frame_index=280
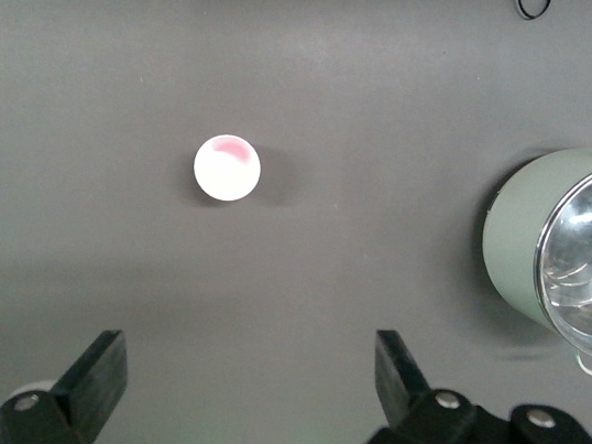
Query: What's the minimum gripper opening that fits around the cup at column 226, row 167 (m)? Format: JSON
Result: {"estimate_m": 0.078}
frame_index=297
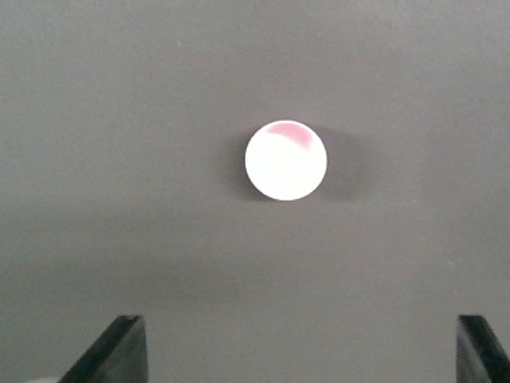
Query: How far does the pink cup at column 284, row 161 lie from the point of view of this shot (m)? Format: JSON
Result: {"estimate_m": 0.514}
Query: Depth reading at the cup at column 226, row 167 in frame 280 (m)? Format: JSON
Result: {"estimate_m": 0.516}
